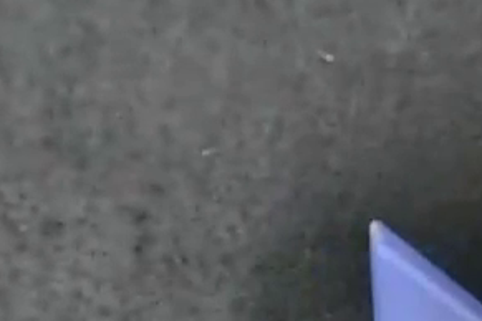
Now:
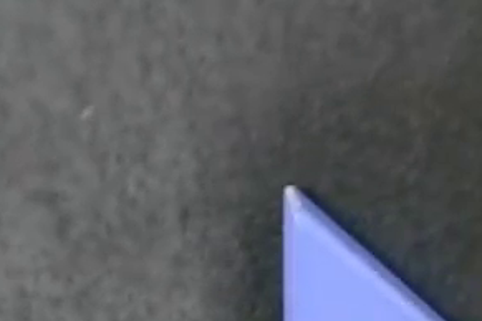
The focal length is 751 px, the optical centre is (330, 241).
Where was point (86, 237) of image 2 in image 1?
[159, 260]
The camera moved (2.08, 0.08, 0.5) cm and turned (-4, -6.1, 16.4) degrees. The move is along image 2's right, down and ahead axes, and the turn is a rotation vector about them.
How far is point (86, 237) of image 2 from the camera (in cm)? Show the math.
In image 1: (159, 260)
Lens distortion: small
Corrected for the turn = (159, 260) rotated by (4, 6.1, -16.4) degrees = (245, 244)
Shift in x = 245 - 86 = 159 px
Pixels from centre = 245 - 330 = -85 px
Depth = (focal length × move right - pixels from centre × move ahead) / shift = (751 × 2.08 - (-85) × 0.5) / 159 = (1562.08 - (-42.5)) / 159 = 1604.58 / 159 = 10.1 cm
